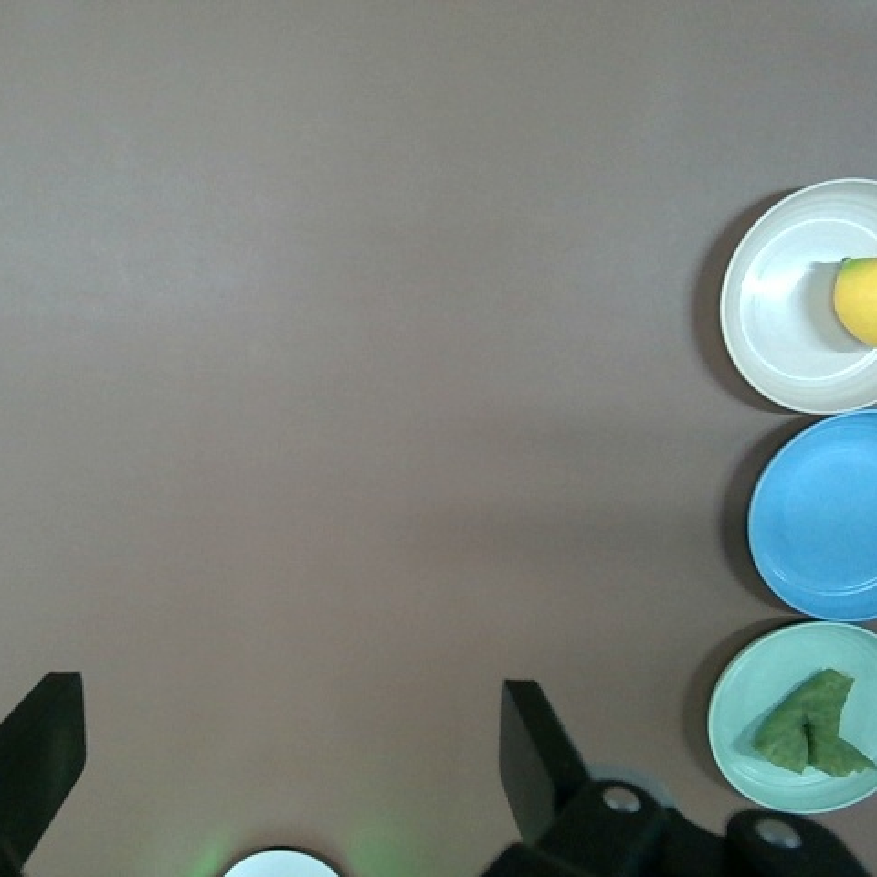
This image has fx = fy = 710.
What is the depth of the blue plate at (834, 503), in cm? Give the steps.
Actual size ≈ 19.0 cm
Opposite edges: (832, 417), (832, 620)
Size in the image = 620 - 417 = 203 px
Distance from the camera = focal length × actual size / size in the image = 710 × 19.0 / 203 = 66.5 cm
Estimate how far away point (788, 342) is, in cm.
62.2
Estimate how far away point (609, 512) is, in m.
0.657
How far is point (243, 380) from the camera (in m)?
0.641
